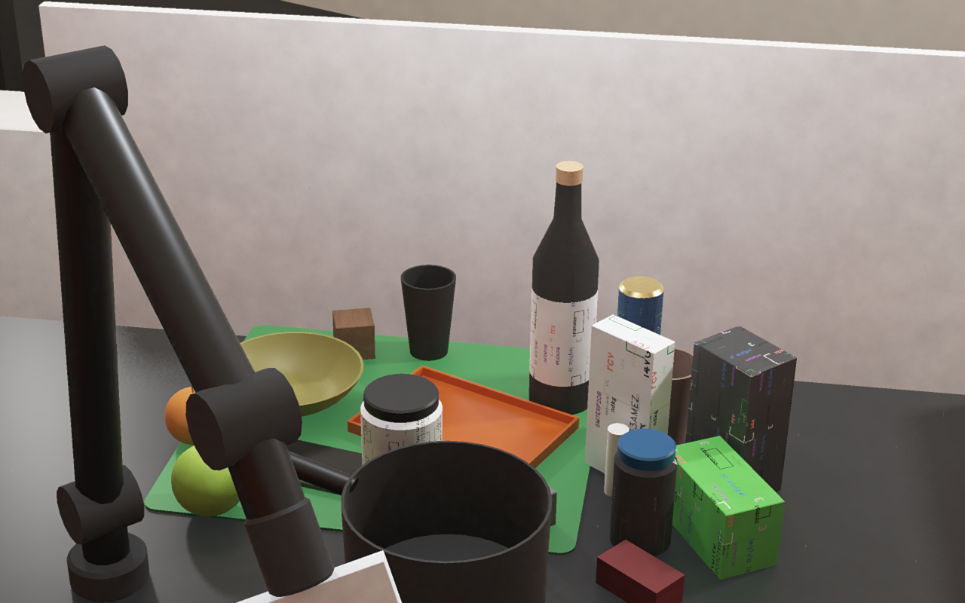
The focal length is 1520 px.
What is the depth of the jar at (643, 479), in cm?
154.6
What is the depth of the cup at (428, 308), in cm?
190.0
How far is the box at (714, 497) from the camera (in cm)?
152.0
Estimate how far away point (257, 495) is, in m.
1.10
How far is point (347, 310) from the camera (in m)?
1.91
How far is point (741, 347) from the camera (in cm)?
160.2
